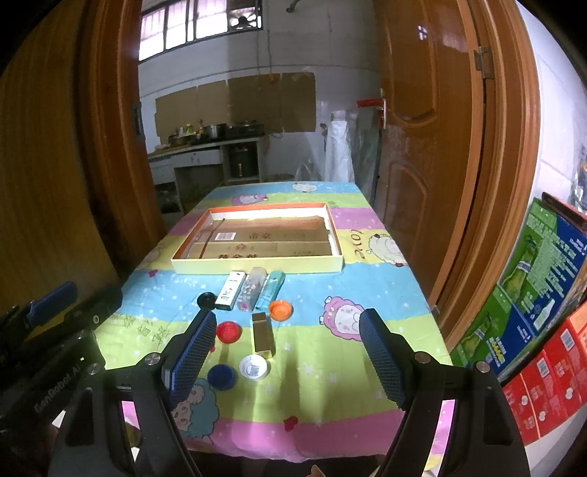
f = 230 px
How far into the scene is the white lighter at (230, 285), counting from the camera?
34 cm
How far into the scene is the shallow cardboard tray at (257, 261), counting from the camera?
36 cm
How far into the scene is the blue lighter at (270, 288), counting from the camera?
33 cm
How far into the scene is the gold lighter at (263, 334), counting from the camera?
26 cm
How far into the scene is point (246, 70), counting from the camera?
172 cm
